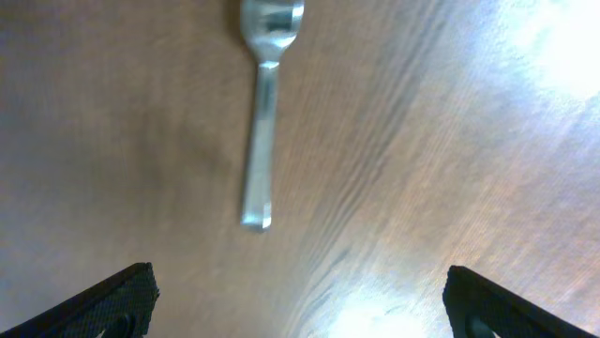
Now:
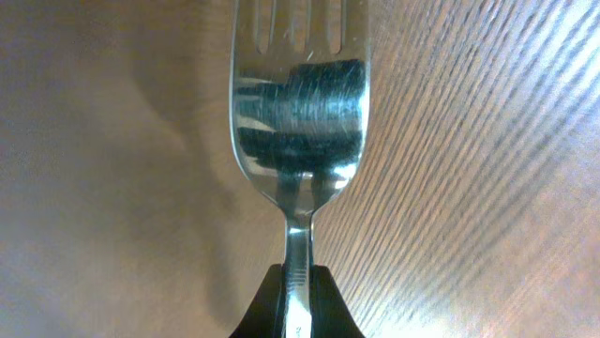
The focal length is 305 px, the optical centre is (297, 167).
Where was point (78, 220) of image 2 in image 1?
[61, 145]
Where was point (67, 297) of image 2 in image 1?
[52, 221]
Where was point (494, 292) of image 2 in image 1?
[393, 186]
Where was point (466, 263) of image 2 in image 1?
[370, 162]
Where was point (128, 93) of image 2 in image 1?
[102, 30]
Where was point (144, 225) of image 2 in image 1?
[118, 146]
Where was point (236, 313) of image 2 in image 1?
[199, 222]
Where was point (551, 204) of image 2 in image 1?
[422, 109]
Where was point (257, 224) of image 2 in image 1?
[210, 139]
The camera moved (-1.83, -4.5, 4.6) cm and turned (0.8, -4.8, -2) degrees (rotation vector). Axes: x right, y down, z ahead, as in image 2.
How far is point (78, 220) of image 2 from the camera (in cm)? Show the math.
Same point in image 1: (61, 145)
Lens distortion: small
Corrected for the turn = (61, 145) rotated by (-0.8, 4.8, 2) degrees = (100, 143)
Parallax in y = 143 - 220 = -77 px
Pixels from centre = 143 - 167 = -24 px
Depth = (focal length * move down - pixels from centre * move ahead) / parallax = (305 * (-4.5) - (-24) * 4.6) / (-77) = (-1372.5 - (-110.4)) / (-77) = -1262.1 / (-77) = 16.4 cm
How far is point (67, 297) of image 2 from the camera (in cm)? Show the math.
Same point in image 1: (52, 221)
Lens distortion: small
Corrected for the turn = (52, 221) rotated by (-0.8, 4.8, 2) degrees = (89, 214)
Parallax in y = 214 - 297 = -83 px
Pixels from centre = 214 - 167 = 47 px
Depth = (focal length * move down - pixels from centre * move ahead) / parallax = (305 * (-4.5) - 47 * 4.6) / (-83) = (-1372.5 - 216.2) / (-83) = -1588.7 / (-83) = 19.1 cm
